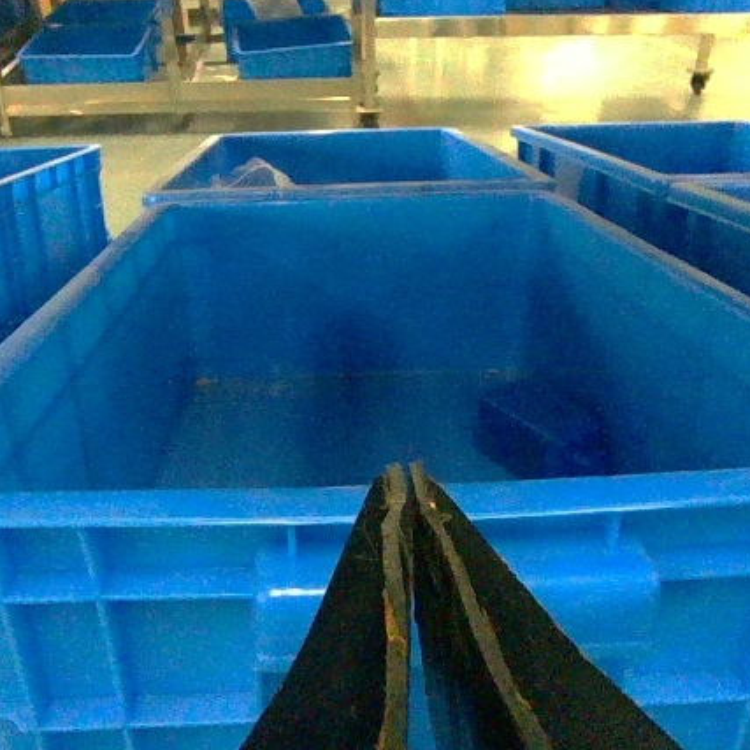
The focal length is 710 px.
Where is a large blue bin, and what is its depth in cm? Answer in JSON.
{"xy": [383, 165], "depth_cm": 100.4}
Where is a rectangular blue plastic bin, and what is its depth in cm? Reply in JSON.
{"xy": [115, 520], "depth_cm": 17.1}
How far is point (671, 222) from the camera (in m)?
0.569
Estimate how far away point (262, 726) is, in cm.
6.1
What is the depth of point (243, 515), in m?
0.171
